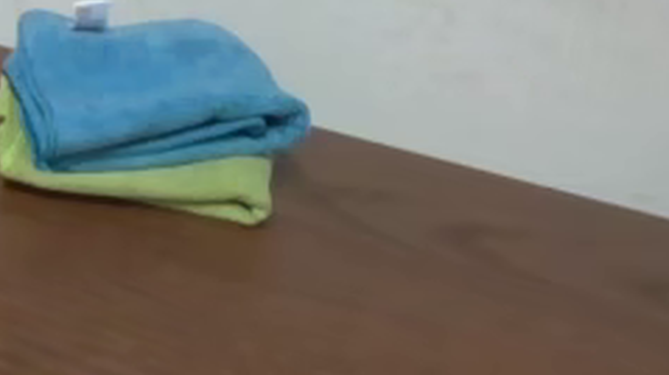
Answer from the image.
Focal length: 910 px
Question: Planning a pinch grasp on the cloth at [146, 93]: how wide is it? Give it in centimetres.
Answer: 14.7 cm

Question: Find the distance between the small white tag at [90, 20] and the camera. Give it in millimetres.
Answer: 536 mm

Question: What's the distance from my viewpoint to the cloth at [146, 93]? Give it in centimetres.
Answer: 48.8 cm

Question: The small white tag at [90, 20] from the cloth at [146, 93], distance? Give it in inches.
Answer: 3.1 in

